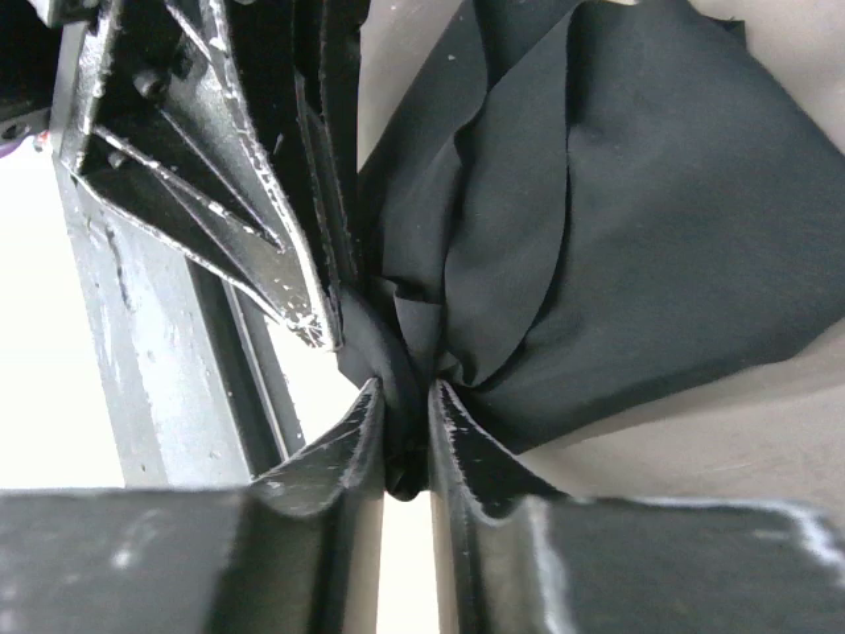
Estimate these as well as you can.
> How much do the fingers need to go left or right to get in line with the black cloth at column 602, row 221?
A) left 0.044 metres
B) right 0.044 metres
B
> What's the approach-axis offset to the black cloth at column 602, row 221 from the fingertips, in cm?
1.0 centimetres
